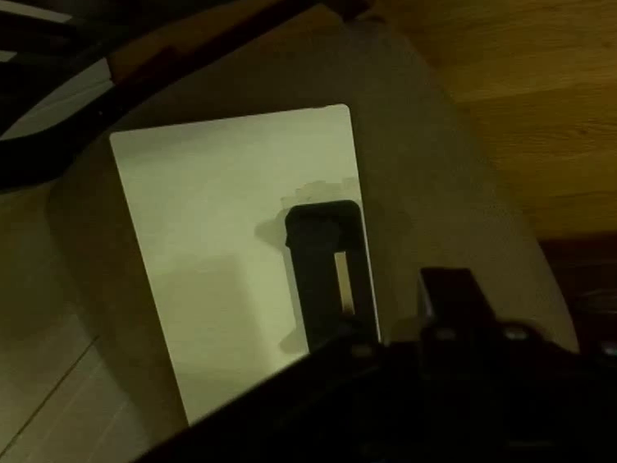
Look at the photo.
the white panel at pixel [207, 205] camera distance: 498 millimetres
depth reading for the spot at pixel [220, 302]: 530 millimetres
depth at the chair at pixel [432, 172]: 462 millimetres
